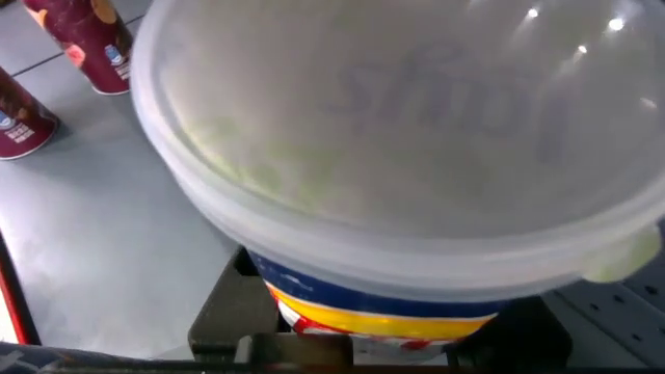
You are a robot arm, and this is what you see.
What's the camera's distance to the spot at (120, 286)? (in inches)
That's 10.0 in.
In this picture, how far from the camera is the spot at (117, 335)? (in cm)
About 23.5 cm from the camera.
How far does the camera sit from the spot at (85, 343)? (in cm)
Looks like 23.3 cm.
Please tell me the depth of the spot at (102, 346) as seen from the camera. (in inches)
It's 9.1 in away.
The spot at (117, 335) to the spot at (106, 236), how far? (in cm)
Roughly 8.4 cm in a straight line.
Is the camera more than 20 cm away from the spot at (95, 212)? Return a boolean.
true
